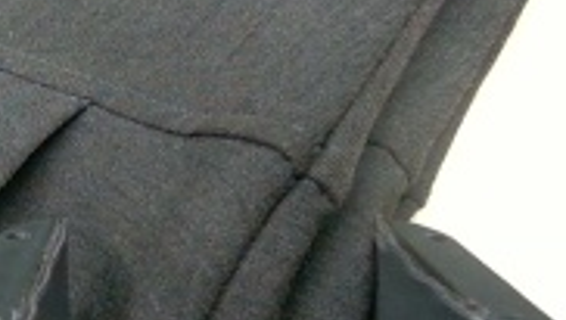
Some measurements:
Operator: Which one is more in the foreground, point (45, 296) or point (181, 197)?
Robot: point (45, 296)
Operator: Estimate the distance that separates point (45, 296) and point (265, 169). (in cm) Just the number.
Robot: 4.5
Operator: Depth comparison between point (265, 169) and point (533, 107): which is farther?
Robot: point (533, 107)
Operator: What's the straight distance from point (1, 166) over to point (181, 197)? (in cm) Just the number.
Robot: 3.7
